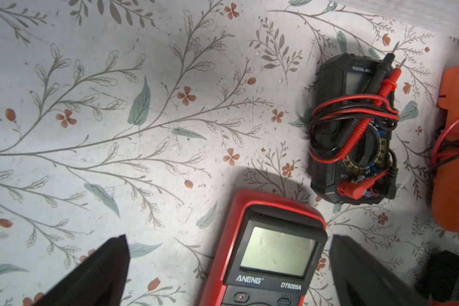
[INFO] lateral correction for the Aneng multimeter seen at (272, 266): right
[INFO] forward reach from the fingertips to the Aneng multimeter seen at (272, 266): 48 millimeters
